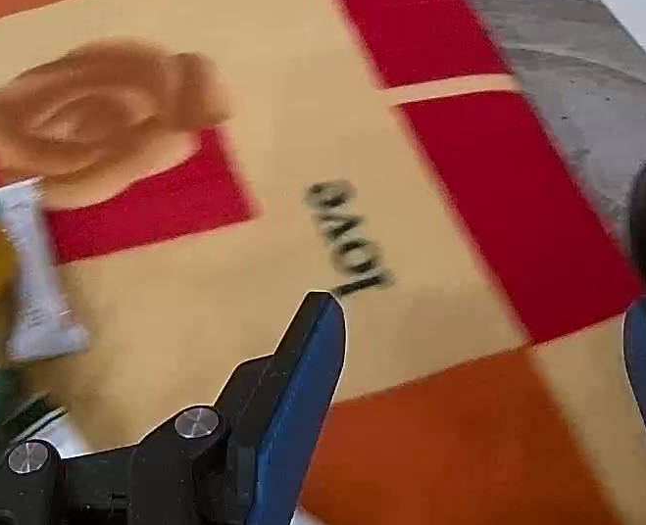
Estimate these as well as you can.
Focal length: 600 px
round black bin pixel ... not in this picture
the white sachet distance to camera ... 0.228 m
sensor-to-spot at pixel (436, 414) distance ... 0.217 m
